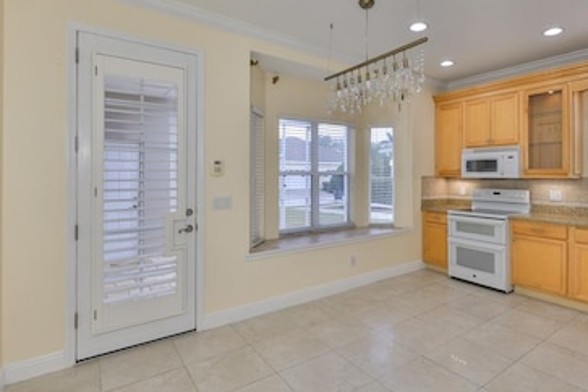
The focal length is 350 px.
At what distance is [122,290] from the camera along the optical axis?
118 inches

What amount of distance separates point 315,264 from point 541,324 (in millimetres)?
2235

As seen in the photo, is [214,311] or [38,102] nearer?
[38,102]

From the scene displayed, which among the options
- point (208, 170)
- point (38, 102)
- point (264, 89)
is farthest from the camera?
point (264, 89)

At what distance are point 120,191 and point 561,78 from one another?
14.4 feet

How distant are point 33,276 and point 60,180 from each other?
66 cm

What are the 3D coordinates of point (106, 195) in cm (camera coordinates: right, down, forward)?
(-134, -3, 290)

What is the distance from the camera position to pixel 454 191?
498cm

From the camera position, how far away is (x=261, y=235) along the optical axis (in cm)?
426

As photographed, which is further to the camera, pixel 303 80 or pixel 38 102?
pixel 303 80

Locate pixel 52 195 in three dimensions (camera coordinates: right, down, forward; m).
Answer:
(-1.60, -0.03, 2.74)

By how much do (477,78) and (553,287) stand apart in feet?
9.35

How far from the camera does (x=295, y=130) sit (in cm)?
450

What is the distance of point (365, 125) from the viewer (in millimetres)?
4874

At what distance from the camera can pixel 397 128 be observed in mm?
4678

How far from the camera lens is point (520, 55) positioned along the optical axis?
11.9 ft

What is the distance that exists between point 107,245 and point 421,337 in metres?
2.57

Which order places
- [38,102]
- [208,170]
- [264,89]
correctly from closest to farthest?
[38,102], [208,170], [264,89]

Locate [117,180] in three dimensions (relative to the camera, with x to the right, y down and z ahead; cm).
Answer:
(-127, -14, 291)

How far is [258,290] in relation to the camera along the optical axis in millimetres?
3588

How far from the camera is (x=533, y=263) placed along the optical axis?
3.56 m

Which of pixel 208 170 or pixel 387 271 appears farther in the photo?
pixel 387 271

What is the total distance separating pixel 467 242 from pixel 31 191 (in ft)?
13.7
